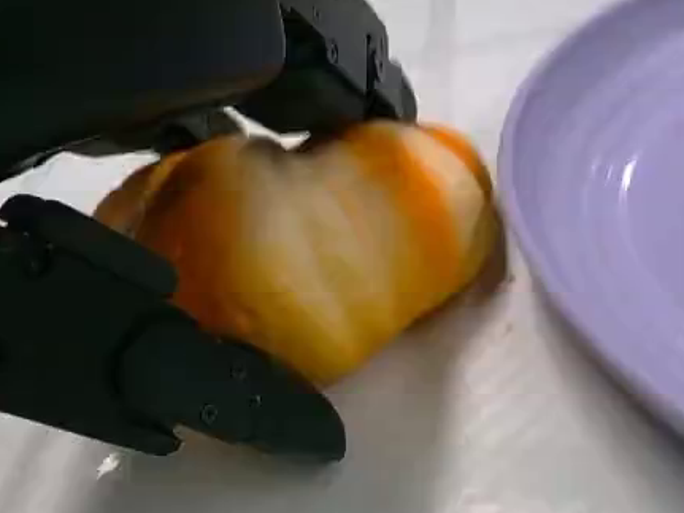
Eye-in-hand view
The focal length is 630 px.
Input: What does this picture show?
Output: A black robotic gripper is at a browned bread roll beside a purple plate on a white surface.
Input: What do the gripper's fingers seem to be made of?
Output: Black plastic or metal, with small screws
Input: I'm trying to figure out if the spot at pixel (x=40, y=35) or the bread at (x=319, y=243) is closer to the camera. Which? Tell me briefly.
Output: Closer: the spot at pixel (x=40, y=35)
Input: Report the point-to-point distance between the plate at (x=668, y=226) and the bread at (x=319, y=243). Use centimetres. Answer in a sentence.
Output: The distance is about 9 cm.
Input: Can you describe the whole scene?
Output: Black gripper fingers are around a golden-brown piece of bread that looks like a roll. A light purple plate is partly visible on the right. Everything is on a whitish surface, and the view is a little blurry.
